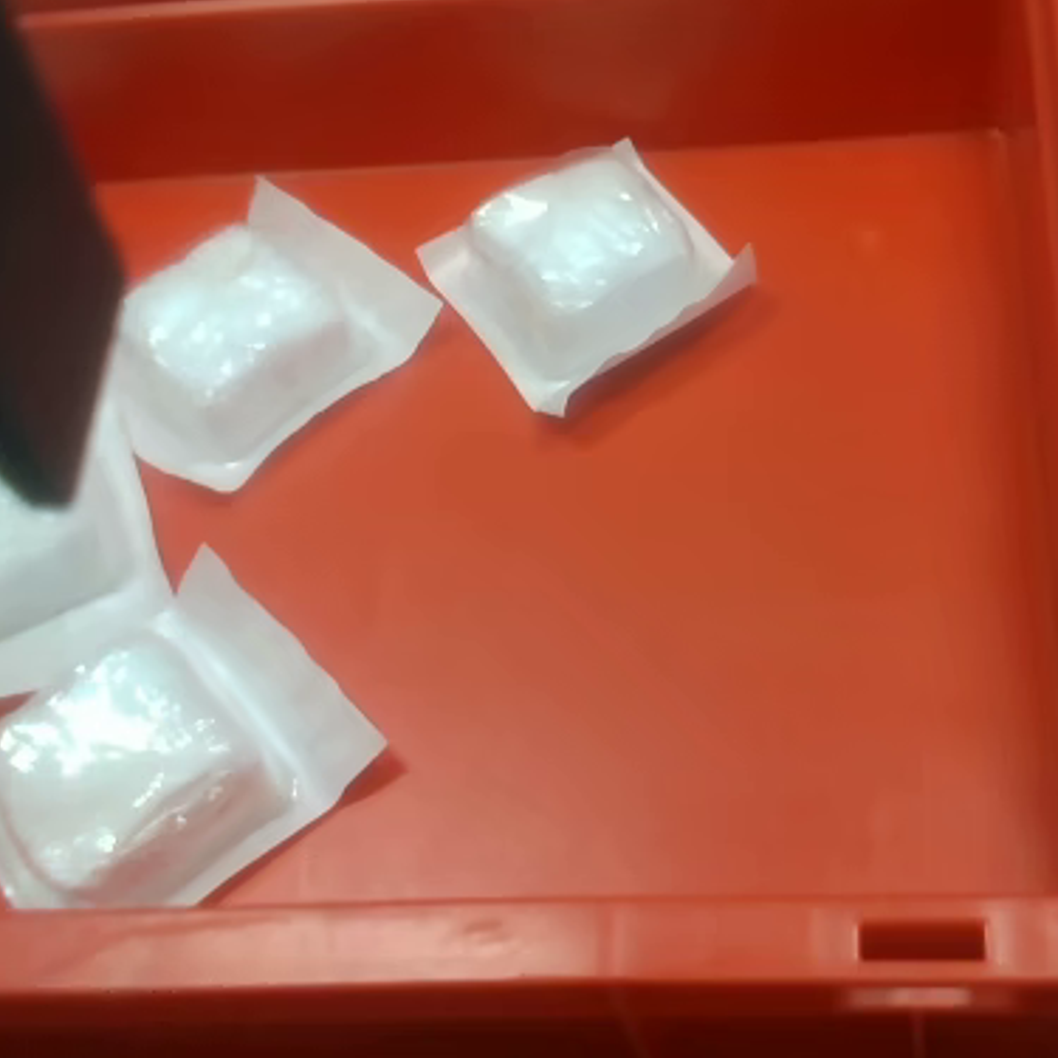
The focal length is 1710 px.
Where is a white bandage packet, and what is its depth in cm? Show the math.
Position in the image: (198, 737)
Edges: (5, 894), (301, 650)
Size in the image = sqrt((301 - 5)^2 + (894 - 650)^2) = 384 px
Actual size: about 8.5 cm
Distance from the camera = focal length * actual size / size in the image = 1710 * 8.5 / 384 = 37.9 cm
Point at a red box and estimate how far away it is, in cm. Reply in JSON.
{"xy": [788, 675], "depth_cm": 41.1}
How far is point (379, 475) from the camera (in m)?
0.452
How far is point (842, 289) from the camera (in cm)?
47.3
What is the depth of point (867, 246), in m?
0.480
